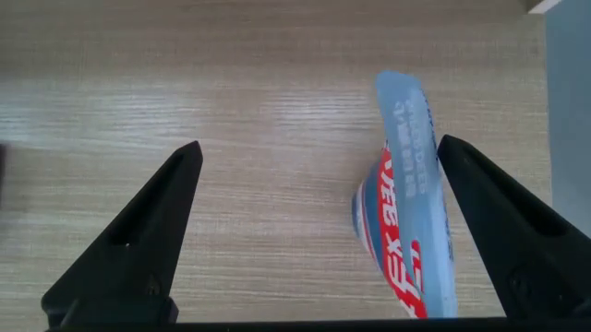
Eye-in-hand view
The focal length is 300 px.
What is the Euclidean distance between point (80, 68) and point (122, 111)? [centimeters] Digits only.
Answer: 6.2
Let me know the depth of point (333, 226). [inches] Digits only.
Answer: 11.2
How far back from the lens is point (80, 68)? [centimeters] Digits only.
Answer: 30.0
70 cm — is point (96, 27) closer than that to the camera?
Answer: yes
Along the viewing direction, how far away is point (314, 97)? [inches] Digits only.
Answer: 11.6
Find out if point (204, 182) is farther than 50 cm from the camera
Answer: no
